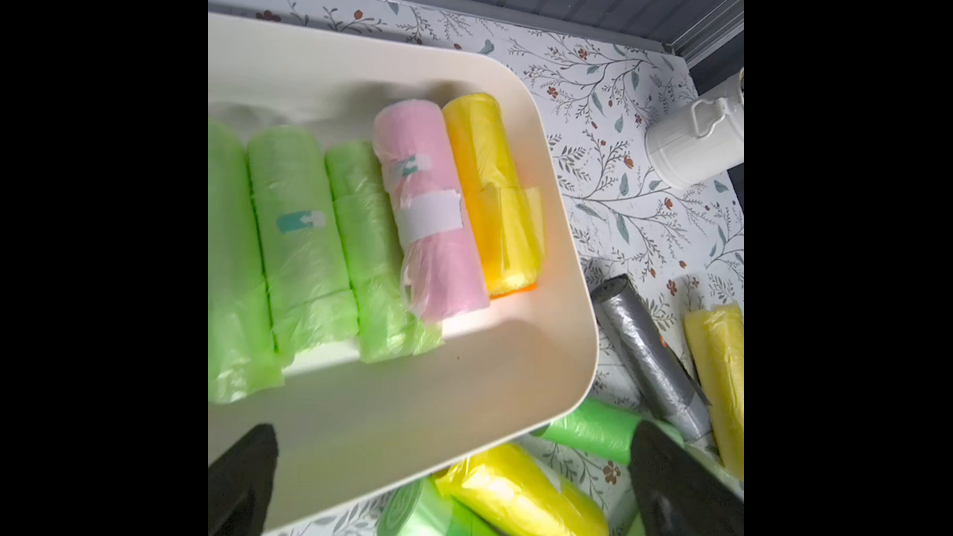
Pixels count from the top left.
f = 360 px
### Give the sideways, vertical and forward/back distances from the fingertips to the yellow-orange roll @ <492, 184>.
1.1 inches right, then 0.4 inches up, then 6.6 inches forward.

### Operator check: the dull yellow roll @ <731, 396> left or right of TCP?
Right.

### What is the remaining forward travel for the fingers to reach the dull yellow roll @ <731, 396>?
7.4 inches.

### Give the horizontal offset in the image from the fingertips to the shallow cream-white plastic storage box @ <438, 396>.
0.3 inches left.

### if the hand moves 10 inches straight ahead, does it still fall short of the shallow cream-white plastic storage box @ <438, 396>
No.

